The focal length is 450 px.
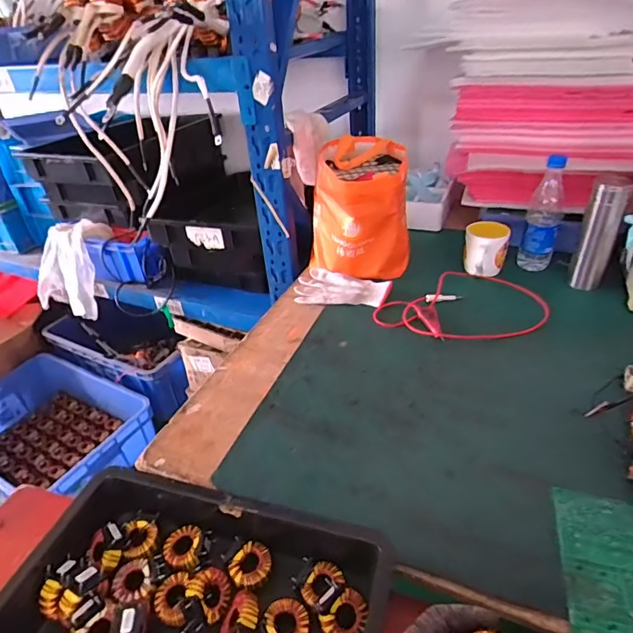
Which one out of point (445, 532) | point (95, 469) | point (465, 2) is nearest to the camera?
point (445, 532)

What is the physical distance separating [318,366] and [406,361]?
0.479 ft

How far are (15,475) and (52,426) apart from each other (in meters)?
0.201

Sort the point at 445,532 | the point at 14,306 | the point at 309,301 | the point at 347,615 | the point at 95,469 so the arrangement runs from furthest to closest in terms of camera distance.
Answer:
the point at 14,306
the point at 95,469
the point at 309,301
the point at 445,532
the point at 347,615

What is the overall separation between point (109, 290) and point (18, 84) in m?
0.576

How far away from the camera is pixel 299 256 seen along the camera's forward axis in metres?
1.041

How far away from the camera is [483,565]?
0.471m

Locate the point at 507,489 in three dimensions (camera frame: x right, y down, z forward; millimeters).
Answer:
(228, 206, 539)

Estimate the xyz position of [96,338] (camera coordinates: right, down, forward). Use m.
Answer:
(-0.875, 0.089, 1.790)

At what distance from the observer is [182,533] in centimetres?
53.0

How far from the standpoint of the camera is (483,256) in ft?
2.933

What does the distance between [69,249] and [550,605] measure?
4.651 ft

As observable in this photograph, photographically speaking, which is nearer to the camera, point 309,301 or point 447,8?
point 309,301

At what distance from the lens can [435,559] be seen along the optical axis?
1.593 ft

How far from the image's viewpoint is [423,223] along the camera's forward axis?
3.776ft

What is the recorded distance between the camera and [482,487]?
54.4cm

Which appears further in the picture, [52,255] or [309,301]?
[52,255]

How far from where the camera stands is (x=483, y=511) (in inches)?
20.33

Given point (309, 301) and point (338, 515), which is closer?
point (338, 515)

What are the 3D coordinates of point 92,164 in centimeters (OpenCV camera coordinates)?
(-58.7, -39.7, 117.9)

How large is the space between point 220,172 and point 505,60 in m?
1.046

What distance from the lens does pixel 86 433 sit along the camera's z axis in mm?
1550

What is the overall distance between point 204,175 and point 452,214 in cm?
99.0
